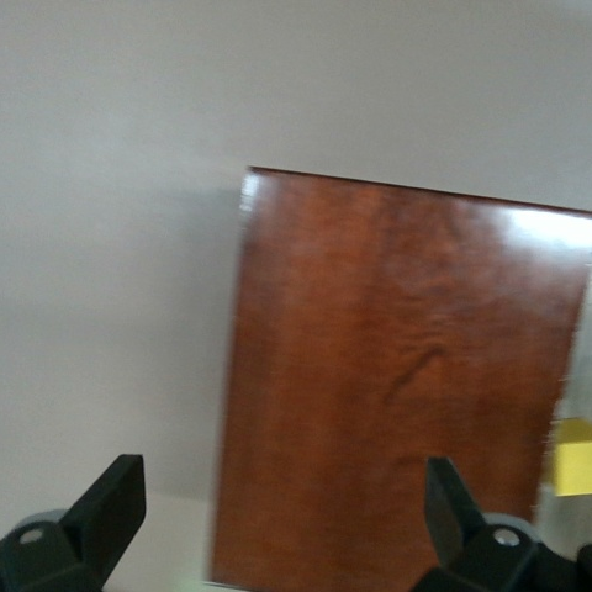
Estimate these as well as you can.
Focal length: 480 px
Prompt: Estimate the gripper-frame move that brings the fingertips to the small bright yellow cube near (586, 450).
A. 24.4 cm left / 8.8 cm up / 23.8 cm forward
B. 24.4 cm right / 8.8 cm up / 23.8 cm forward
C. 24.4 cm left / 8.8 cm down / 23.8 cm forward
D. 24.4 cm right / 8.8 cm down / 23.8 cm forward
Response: D

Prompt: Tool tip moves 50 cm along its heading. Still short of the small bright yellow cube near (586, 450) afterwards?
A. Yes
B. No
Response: B

